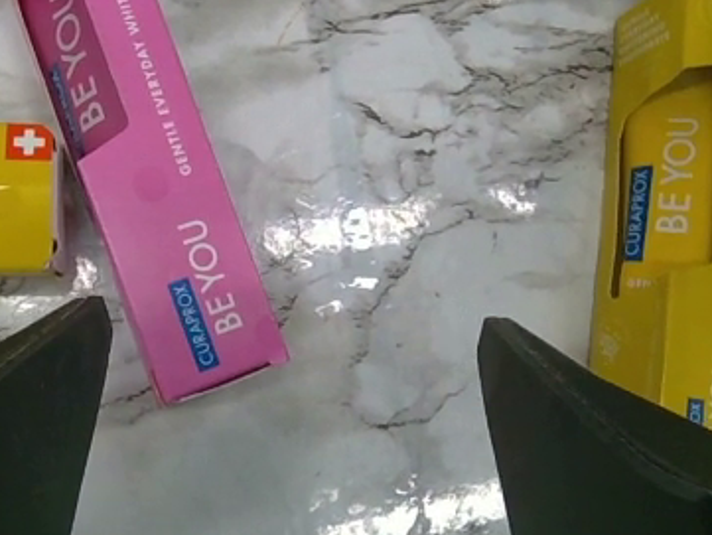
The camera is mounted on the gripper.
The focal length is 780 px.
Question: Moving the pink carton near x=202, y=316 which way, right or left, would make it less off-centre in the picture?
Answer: right

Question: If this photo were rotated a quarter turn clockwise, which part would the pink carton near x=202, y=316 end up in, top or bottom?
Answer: top

